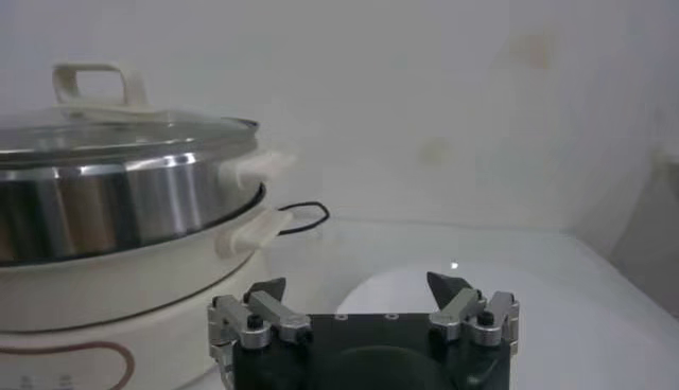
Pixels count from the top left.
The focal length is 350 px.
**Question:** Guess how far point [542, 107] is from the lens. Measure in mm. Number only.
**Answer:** 587

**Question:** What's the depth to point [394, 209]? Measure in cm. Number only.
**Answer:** 68.4

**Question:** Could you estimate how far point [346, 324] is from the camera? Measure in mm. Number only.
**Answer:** 154

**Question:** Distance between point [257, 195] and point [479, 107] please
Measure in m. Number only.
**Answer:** 0.429

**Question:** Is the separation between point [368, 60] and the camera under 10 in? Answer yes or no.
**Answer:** no

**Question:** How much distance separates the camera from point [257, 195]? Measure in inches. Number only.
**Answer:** 14.5

